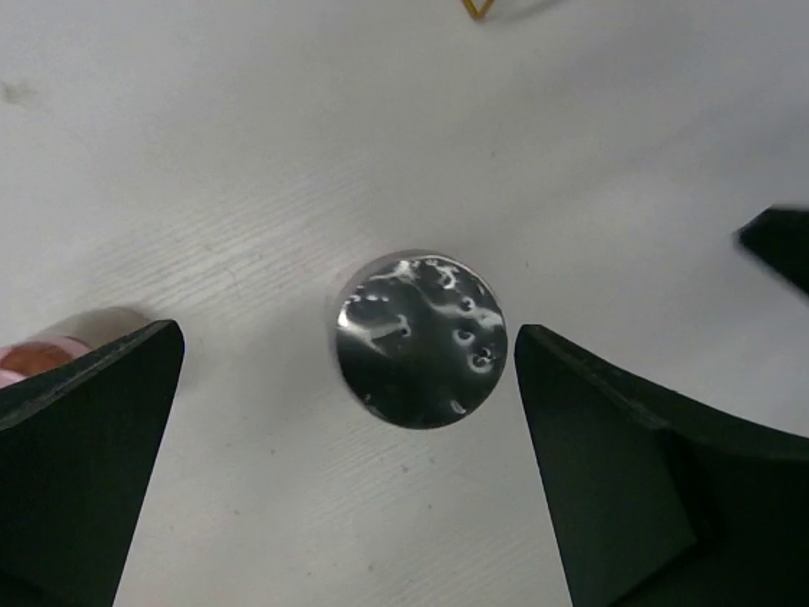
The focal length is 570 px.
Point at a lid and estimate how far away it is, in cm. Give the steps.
Location: (421, 339)
Edge pixels: (421, 251), (421, 428)
Span in pixels = 428 - 251 = 177 px
True span ~ 5.7 cm
Distance = focal length * true span / span in pixels = 570 * 5.7 / 177 = 18.4 cm
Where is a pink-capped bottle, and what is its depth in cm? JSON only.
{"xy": [0, 369], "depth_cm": 20.7}
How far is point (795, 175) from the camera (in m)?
0.351
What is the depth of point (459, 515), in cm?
33.1
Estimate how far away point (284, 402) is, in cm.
32.1
